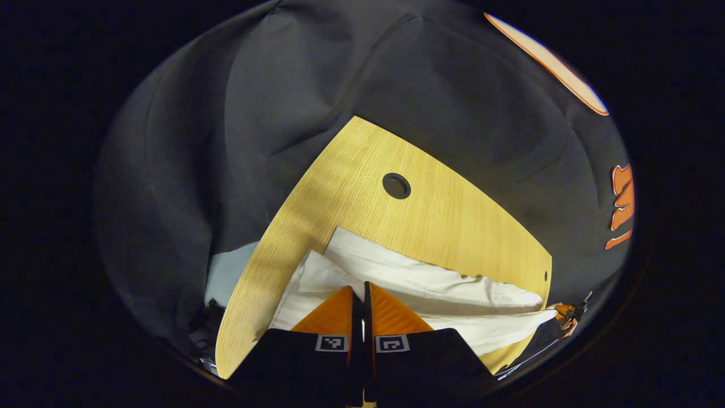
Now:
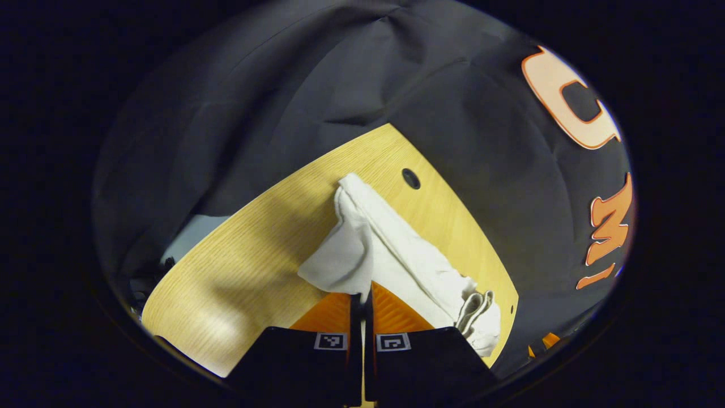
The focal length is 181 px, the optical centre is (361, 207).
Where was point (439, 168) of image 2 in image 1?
[432, 151]
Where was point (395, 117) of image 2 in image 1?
[360, 105]
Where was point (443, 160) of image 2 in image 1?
[434, 141]
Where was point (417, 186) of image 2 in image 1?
[406, 192]
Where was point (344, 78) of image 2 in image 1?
[264, 97]
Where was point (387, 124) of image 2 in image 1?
[354, 118]
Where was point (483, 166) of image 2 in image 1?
[483, 142]
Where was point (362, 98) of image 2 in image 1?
[301, 109]
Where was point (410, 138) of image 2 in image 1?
[386, 126]
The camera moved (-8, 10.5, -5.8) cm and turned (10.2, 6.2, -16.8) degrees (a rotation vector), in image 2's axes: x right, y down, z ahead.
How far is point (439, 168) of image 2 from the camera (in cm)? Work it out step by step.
Match in image 1: (432, 151)
Lens distortion: too large to triangulate
Depth: about 51.2 cm
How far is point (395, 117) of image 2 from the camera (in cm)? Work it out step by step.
Match in image 1: (360, 105)
Lens distortion: too large to triangulate
Depth: about 46.4 cm
